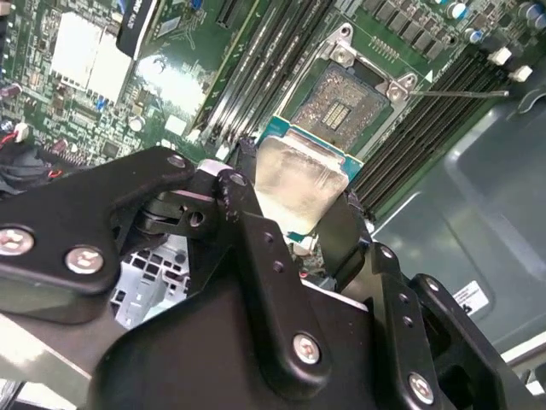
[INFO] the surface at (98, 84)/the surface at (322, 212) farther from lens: The surface at (98, 84).
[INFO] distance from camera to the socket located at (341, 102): 23 cm.
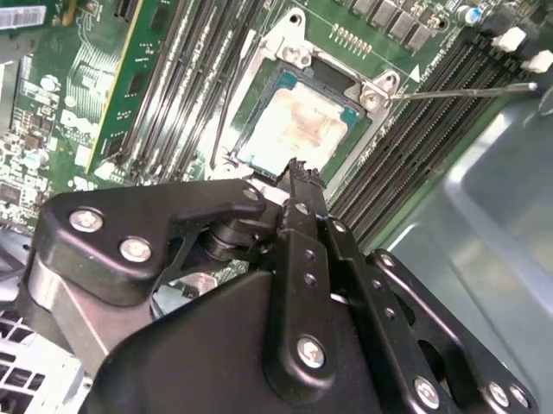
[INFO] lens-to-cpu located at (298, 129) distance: 18 cm.
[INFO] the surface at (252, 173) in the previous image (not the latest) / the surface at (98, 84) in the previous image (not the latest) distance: 16 cm.
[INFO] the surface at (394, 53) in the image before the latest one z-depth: 22 cm.
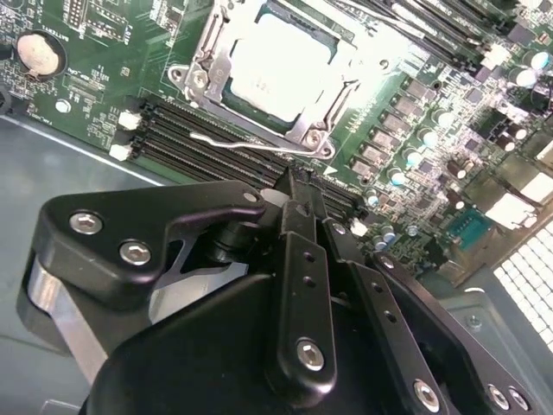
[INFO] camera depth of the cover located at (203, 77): 18 cm.
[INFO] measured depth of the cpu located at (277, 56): 17 cm.
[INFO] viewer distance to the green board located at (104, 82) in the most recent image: 19 cm.
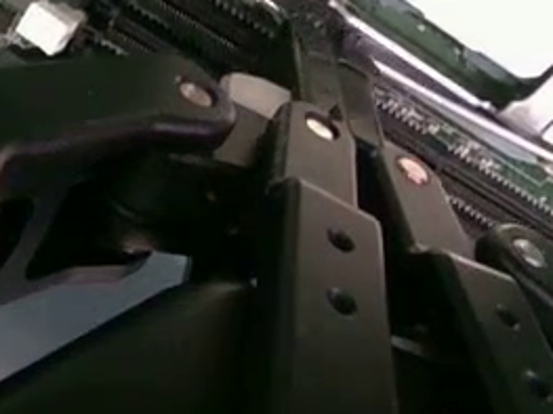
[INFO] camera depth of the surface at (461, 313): 9 cm.
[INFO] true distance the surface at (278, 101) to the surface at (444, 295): 4 cm.
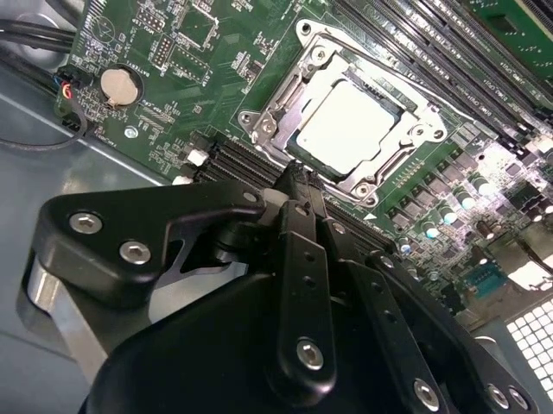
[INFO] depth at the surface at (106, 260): 7 cm.
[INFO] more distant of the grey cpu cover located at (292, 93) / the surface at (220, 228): The grey cpu cover located at (292, 93).
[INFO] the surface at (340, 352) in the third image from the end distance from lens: 7 cm.
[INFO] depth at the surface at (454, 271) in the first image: 21 cm.
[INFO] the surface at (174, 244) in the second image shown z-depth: 9 cm.
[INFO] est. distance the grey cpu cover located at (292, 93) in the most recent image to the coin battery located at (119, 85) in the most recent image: 9 cm.
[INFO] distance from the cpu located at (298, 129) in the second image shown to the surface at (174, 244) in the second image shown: 10 cm.
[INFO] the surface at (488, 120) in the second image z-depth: 18 cm.
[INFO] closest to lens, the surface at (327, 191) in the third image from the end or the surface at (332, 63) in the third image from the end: The surface at (332, 63) in the third image from the end.
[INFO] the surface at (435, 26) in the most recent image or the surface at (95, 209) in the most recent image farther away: The surface at (435, 26) in the most recent image.
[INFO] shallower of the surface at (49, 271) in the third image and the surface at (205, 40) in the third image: The surface at (49, 271) in the third image.
